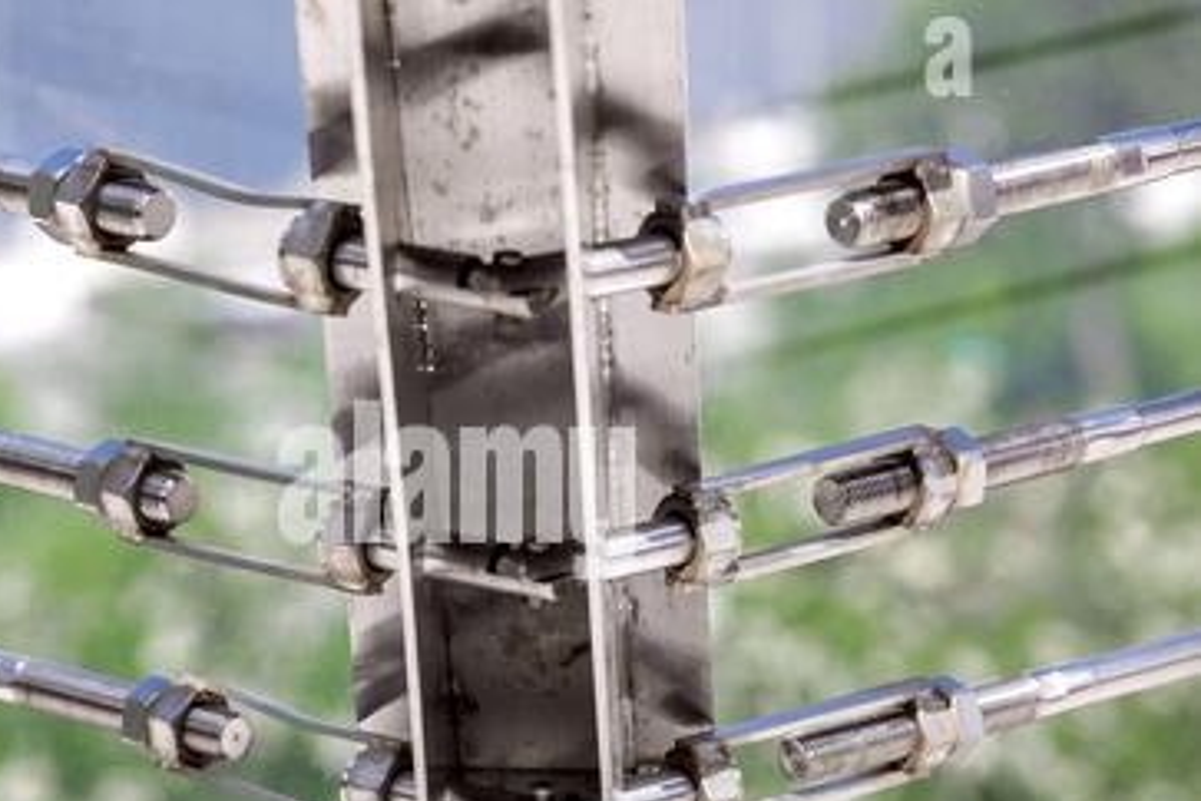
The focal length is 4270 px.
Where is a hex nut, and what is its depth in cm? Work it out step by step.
Pixel: (319, 256)
Edges: (312, 309), (325, 203)
Size in the image = √((325 - 312)² + (309 - 203)²) = 107 px
Physical size ≈ 2.6 cm
Distance = focal length × physical size / size in the image = 4270 × 2.6 / 107 = 103.8 cm
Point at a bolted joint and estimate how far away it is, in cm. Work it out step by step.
Pixel: (97, 203)
Edges: (28, 187), (173, 220)
Size in the image = √((173 - 28)² + (220 - 187)²) = 149 px
Physical size ≈ 3.6 cm
Distance = focal length × physical size / size in the image = 4270 × 3.6 / 149 = 103.2 cm
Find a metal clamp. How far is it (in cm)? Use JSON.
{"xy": [808, 756], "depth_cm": 105.1}
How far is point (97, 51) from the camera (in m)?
1.203
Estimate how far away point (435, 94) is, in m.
1.024
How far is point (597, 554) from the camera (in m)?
1.018
